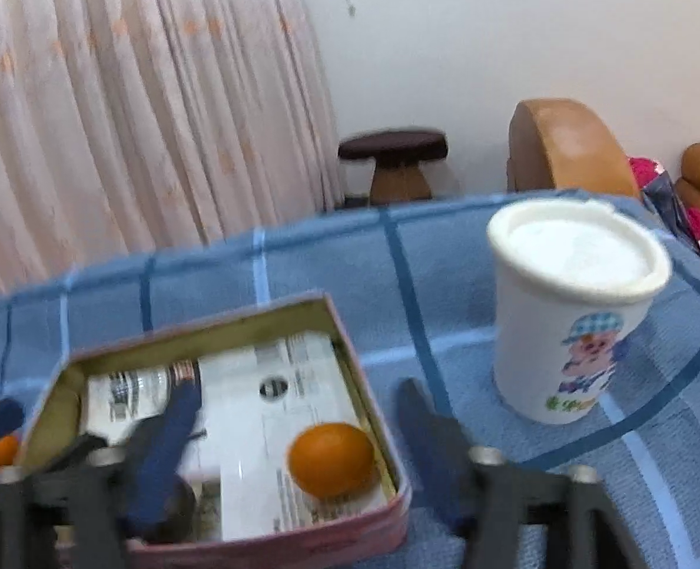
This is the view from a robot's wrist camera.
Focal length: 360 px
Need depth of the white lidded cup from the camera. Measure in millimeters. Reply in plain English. About 129 mm from the camera.
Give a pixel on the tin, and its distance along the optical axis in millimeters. (x=382, y=515), 105 mm
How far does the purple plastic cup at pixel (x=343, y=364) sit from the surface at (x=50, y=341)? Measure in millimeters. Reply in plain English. I can't spot any purple plastic cup.
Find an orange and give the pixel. (x=332, y=460)
